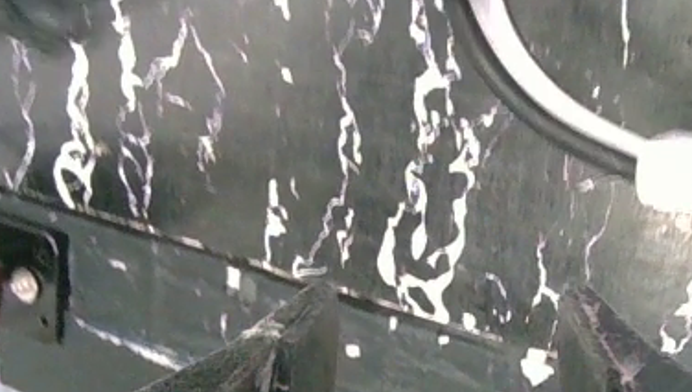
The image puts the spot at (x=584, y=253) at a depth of 12.8 inches.
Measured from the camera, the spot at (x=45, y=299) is 19.7 inches away.
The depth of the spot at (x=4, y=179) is 19.7 inches.
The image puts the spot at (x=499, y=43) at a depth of 9.3 inches.
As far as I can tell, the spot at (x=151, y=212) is 17.6 inches from the camera.
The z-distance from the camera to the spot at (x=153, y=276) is 18.1 inches.
